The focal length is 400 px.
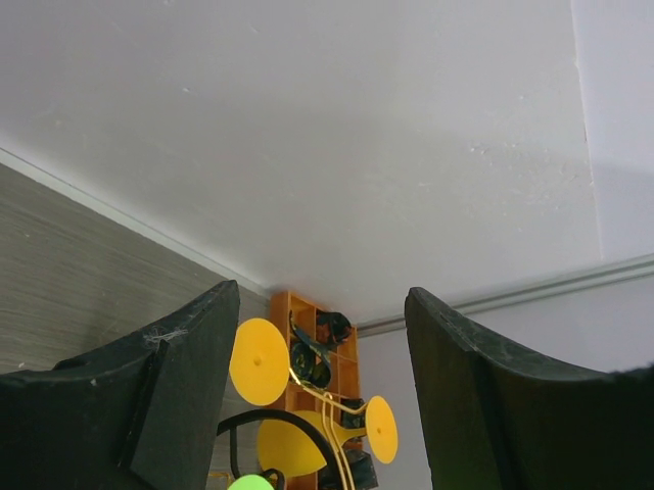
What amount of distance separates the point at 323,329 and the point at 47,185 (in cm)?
52.2

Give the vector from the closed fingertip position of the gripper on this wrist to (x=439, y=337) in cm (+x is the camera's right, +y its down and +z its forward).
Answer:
(3.2, 0.7, -4.4)

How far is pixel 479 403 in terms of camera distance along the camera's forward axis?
0.079m

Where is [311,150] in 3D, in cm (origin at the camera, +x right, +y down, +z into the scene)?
(-2.0, -11.8, 49.1)

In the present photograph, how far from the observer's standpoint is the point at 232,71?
0.398 meters

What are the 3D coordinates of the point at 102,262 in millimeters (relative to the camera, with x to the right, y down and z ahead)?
(-297, 21, 526)

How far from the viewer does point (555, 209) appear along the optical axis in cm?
59.8

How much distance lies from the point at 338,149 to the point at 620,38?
0.976 ft

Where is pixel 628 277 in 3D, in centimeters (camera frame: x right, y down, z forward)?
(56.0, 5.7, 73.4)

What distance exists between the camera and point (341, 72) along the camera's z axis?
1.315 ft

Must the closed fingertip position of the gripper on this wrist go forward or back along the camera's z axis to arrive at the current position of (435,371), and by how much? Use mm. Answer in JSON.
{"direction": "back", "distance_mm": 41}

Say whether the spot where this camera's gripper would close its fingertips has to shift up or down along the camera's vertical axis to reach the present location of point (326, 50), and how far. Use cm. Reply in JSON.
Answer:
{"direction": "up", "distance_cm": 20.4}

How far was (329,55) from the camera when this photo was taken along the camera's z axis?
0.385 meters

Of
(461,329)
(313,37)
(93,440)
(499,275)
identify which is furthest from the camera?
(499,275)

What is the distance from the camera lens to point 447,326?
10.2 cm

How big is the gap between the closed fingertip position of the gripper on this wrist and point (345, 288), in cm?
67.6

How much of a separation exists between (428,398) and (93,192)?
0.567m

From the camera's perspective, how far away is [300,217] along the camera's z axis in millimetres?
610

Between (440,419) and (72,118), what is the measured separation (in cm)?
49.8

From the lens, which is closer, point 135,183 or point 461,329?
point 461,329

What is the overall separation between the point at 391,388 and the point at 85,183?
72.8 cm

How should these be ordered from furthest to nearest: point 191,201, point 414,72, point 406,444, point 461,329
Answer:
1. point 406,444
2. point 191,201
3. point 414,72
4. point 461,329

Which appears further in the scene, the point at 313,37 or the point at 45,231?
the point at 45,231

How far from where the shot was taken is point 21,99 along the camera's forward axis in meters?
0.418

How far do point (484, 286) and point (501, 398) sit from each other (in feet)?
2.646

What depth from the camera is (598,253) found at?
28.09 inches

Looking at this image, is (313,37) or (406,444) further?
(406,444)
